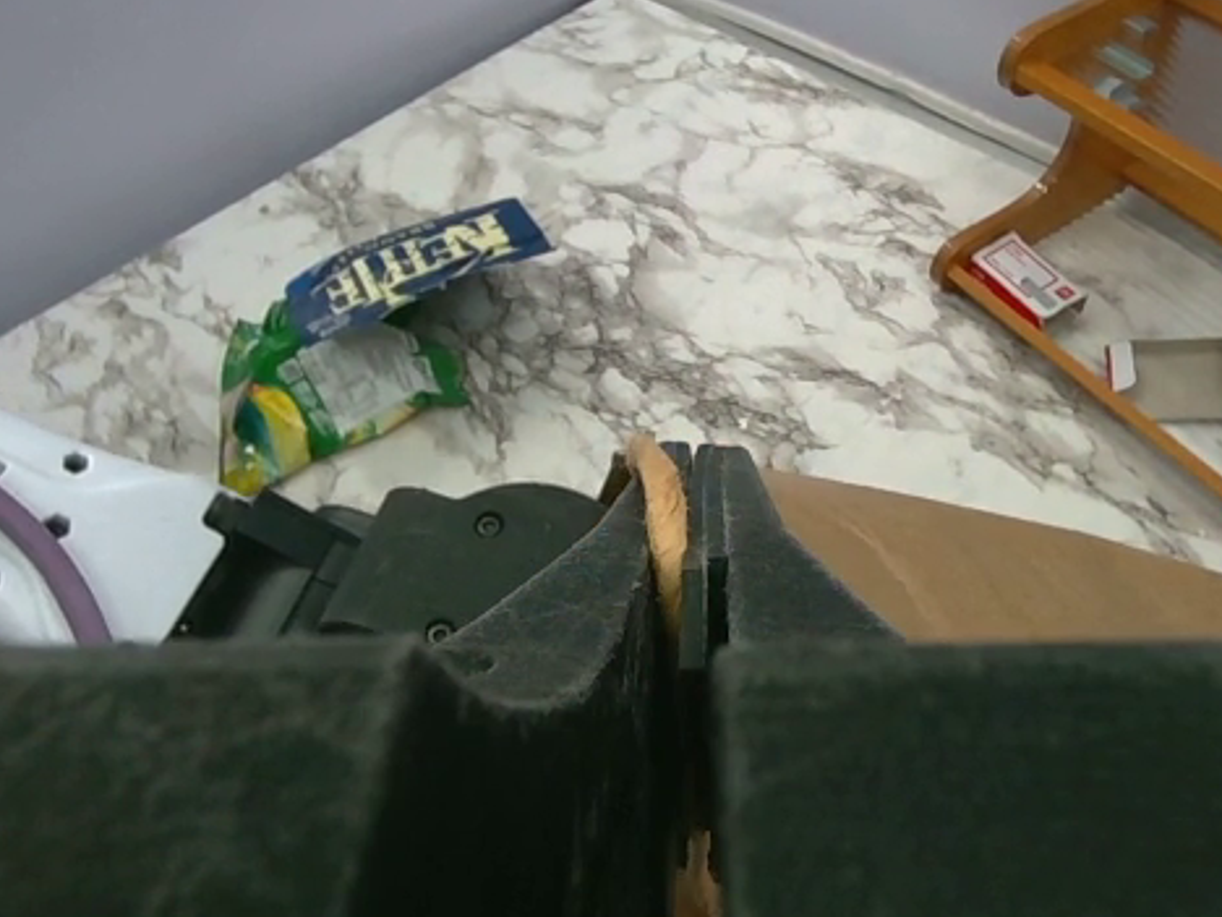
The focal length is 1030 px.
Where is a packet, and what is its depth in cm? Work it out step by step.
Pixel: (340, 361)
Opposite edges: (340, 254), (407, 415)
Span in the image = sqrt((407 - 340)^2 + (415 - 254)^2) = 174 px
Actual span: about 10.8 cm
Distance from the camera = focal length * actual span / span in the image = 1030 * 10.8 / 174 = 63.9 cm
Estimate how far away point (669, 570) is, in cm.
9.6
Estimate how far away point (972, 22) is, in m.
0.77
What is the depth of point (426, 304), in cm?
69.8
